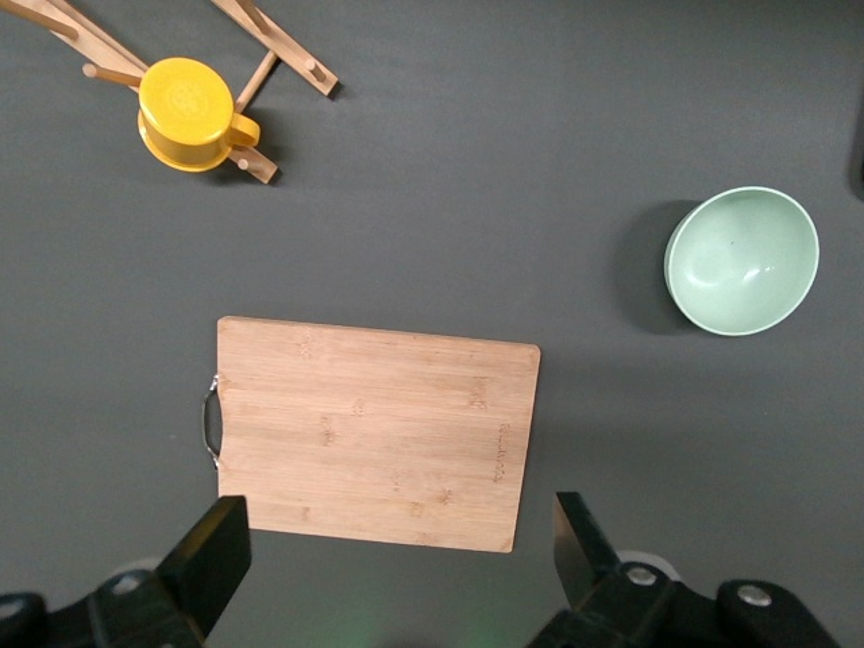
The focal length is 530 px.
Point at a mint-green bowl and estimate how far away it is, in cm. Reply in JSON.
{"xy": [743, 259], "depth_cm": 51.2}
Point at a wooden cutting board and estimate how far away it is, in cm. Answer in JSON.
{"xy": [371, 431], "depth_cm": 56.0}
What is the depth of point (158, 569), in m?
0.114
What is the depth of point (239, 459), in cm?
57.1
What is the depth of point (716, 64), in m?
0.487
